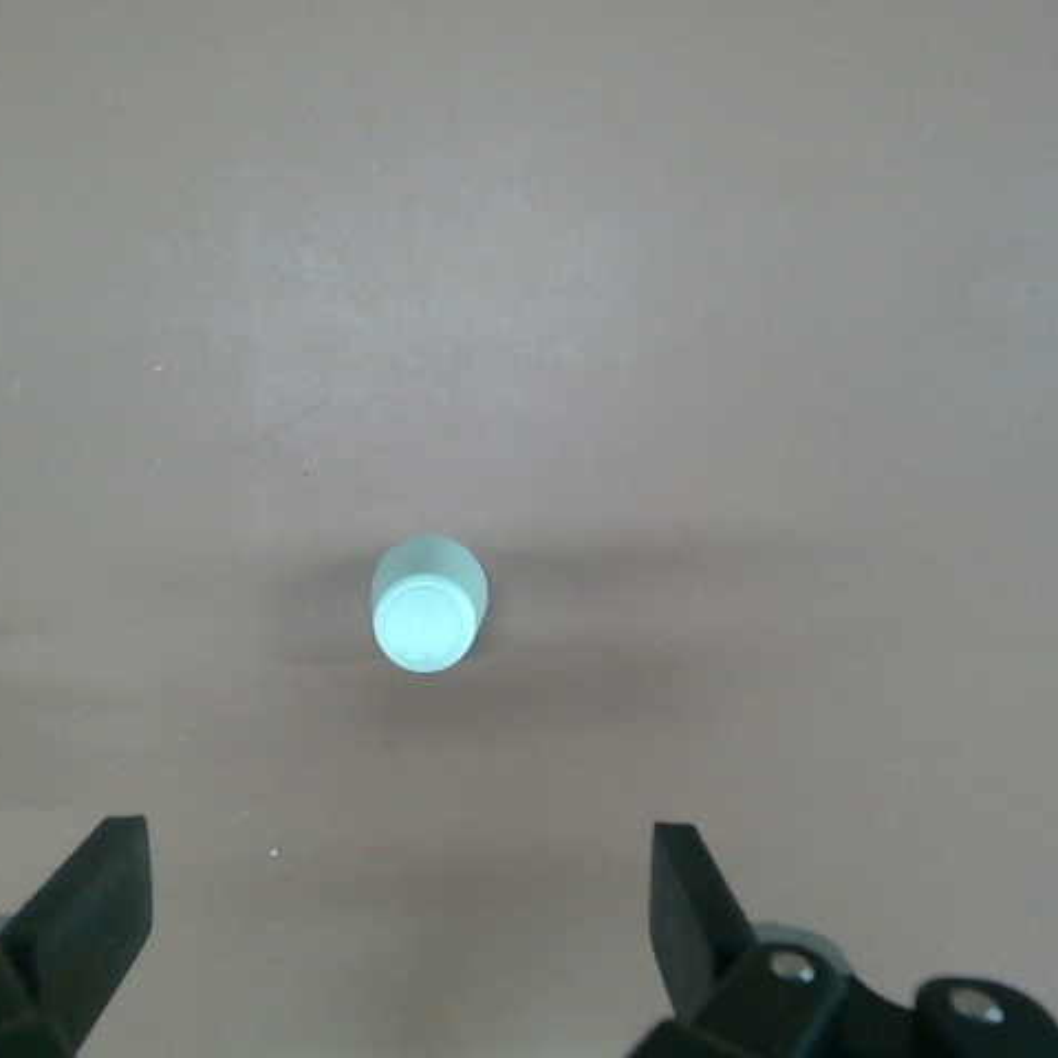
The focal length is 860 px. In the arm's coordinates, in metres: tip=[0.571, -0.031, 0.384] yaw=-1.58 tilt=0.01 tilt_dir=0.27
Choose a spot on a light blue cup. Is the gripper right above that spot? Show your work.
Light blue cup: at (428, 583)
Going straight down, the gripper lands at: (442, 582)
Offset right in the image ≈ -0.007 m
Offset up in the image ≈ 0.000 m
Image right, in the arm's axes = (cos(yaw), sin(yaw)) = (cos(-1.58), sin(-1.58)) = (-0.009, -1.000)
Image up, in the arm's axes = (-sin(yaw), cos(yaw)) = (1.000, -0.009)
Move = offset right * image right + offset up * image up = -0.007 * (-0.009, -1.000) + 0.000 * (1.000, -0.009) = (0.000, 0.007) m
New position = tip + move = (0.571, -0.031) + (0.000, 0.007) = (0.571, -0.024) m
Distance to move = sqrt(0.000^2 + 0.007^2) = 0.007 m
Lined up (within 0.02 m)? 0.007 < 0.02, so yes
